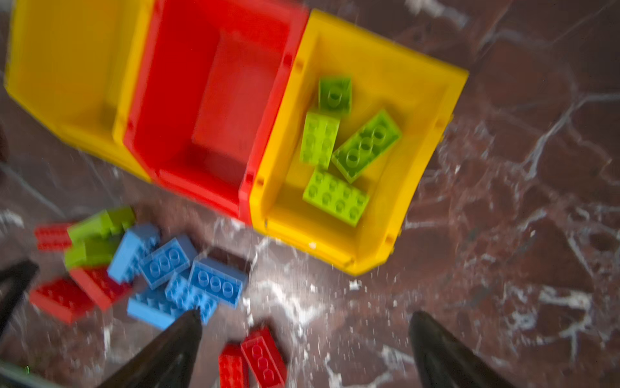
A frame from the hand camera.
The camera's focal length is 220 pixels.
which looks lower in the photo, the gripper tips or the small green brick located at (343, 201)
the gripper tips
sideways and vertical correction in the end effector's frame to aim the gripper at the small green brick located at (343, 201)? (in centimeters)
right by 4.6 cm and down by 2.1 cm
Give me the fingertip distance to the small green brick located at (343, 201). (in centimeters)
14.9 cm
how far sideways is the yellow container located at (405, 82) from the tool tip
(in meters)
right by 0.086 m
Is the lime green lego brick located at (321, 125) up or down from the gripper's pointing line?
up
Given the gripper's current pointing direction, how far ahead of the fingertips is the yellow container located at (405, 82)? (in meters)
0.133 m
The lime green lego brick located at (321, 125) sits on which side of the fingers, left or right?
right
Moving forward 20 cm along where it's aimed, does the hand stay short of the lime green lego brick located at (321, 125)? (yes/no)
no
